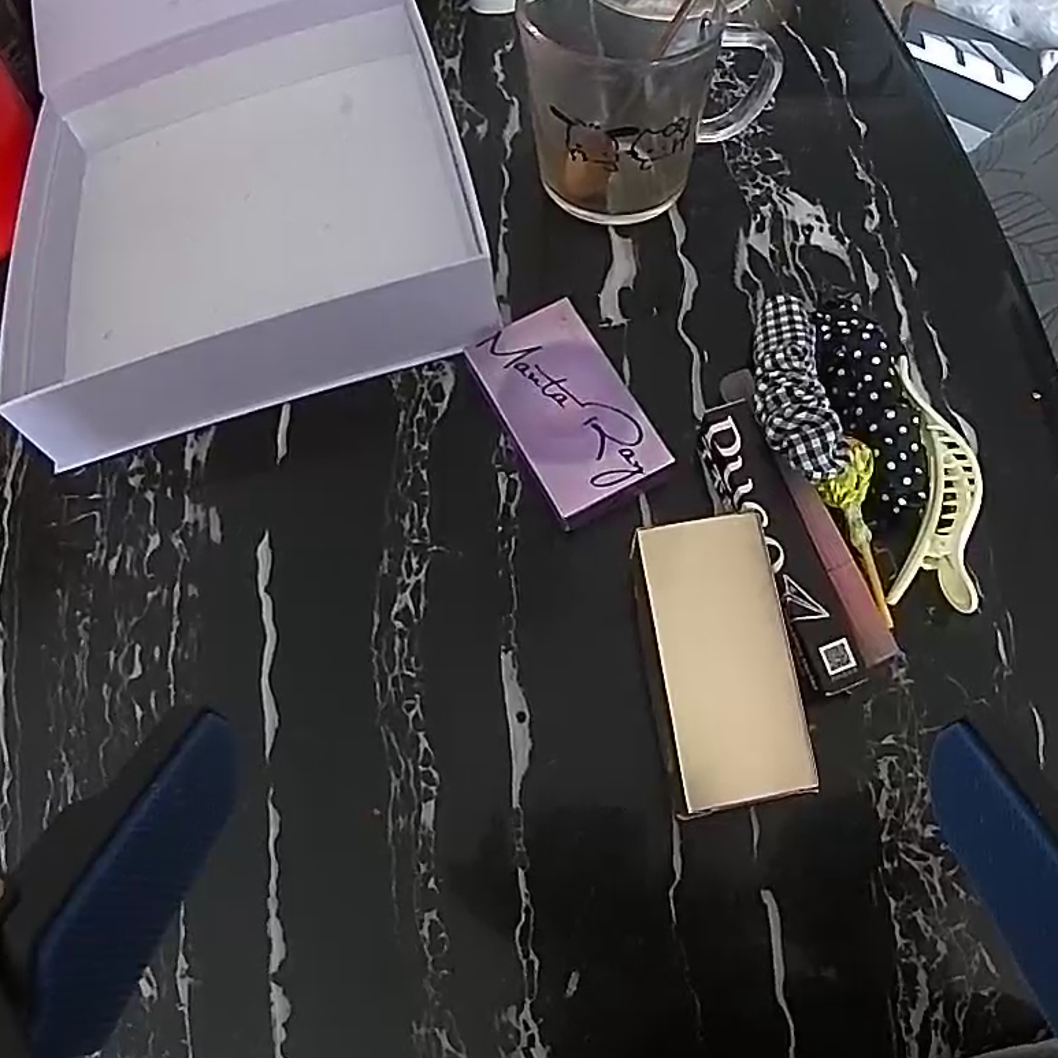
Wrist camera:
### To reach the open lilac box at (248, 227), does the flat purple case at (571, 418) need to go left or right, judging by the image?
left

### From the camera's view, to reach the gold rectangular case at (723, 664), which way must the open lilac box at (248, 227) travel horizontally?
right

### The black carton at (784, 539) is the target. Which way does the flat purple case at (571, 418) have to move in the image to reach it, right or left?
right

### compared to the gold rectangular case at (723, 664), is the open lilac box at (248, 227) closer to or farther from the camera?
farther

